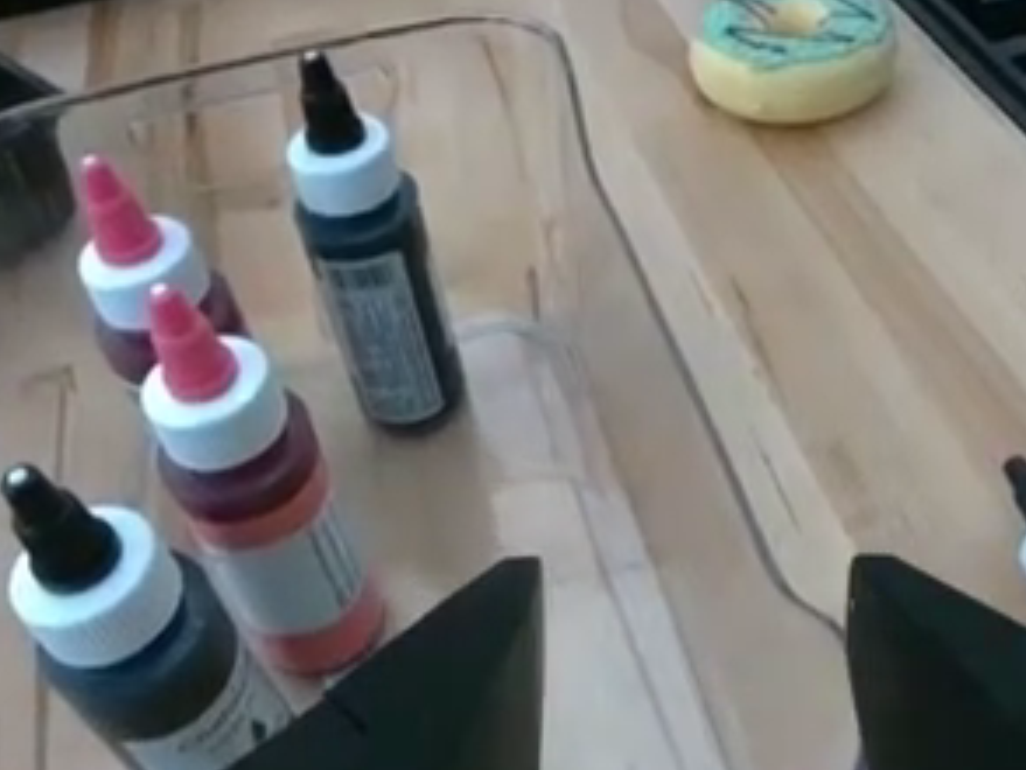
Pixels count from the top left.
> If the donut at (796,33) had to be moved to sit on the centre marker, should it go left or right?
Left.
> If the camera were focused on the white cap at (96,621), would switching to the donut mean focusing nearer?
No.
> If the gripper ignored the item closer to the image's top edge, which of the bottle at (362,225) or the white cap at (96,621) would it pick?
The white cap.
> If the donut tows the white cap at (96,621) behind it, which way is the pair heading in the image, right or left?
Right.
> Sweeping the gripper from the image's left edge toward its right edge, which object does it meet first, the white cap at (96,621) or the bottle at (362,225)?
The white cap.
